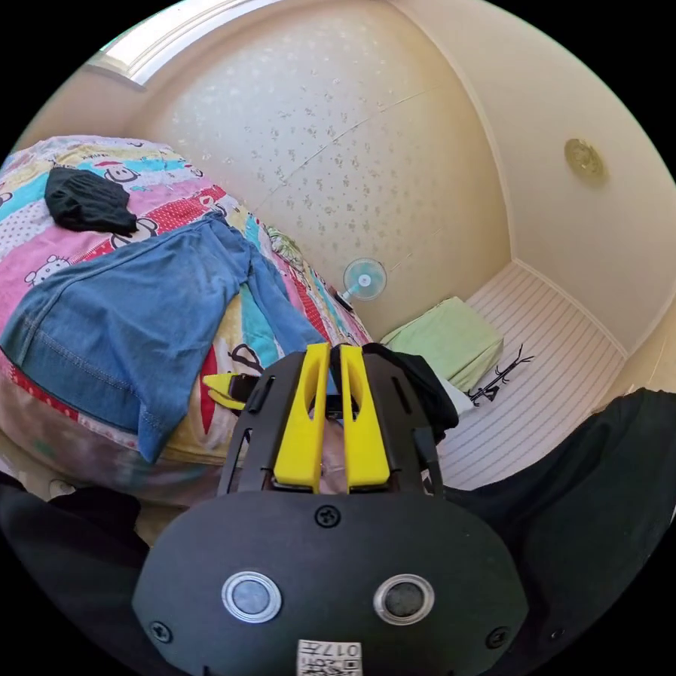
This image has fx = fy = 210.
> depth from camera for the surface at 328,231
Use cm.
It's roughly 186.2 centimeters from the lens.
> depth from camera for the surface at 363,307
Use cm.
It's roughly 253.9 centimeters from the lens.
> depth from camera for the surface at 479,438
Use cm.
It's roughly 201.8 centimeters from the lens.
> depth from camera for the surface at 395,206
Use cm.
It's roughly 185.1 centimeters from the lens.
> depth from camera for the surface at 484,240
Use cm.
It's roughly 235.9 centimeters from the lens.
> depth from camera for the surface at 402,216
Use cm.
It's roughly 194.2 centimeters from the lens.
